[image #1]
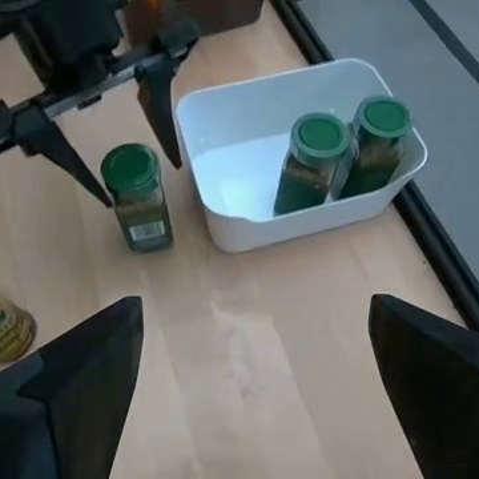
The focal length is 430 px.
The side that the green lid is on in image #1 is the right.
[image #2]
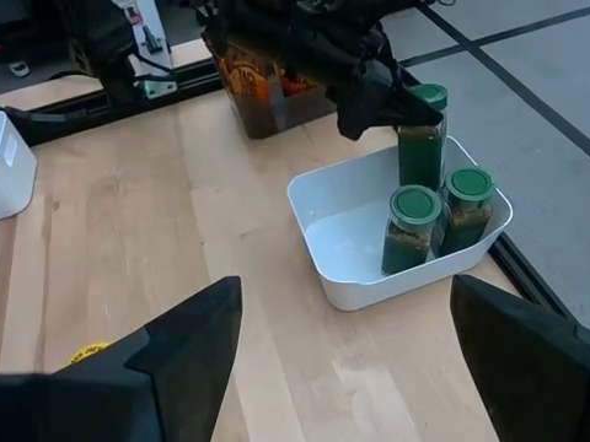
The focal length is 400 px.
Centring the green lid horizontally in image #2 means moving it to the left.
